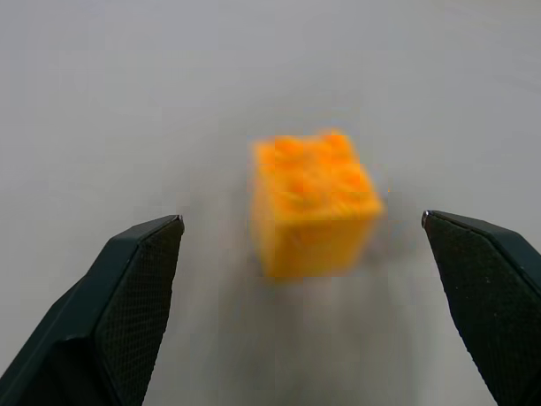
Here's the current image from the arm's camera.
Query: the depth at point (389, 378) (centimeters)?
Result: 10.9 centimeters
Query: Is the cube at (315, 201) more distant from the camera than 18 centimeters? Return a boolean.
Result: False
Query: Do you think point (164, 317) or point (369, 364) is closer to the camera?
Result: Point (164, 317)
Query: Depth to point (346, 344), please. (in centimeters)
Result: 11.6 centimeters
Query: Please compare point (273, 323) and point (61, 326) and say which is nearer to the camera.
Result: Point (61, 326)
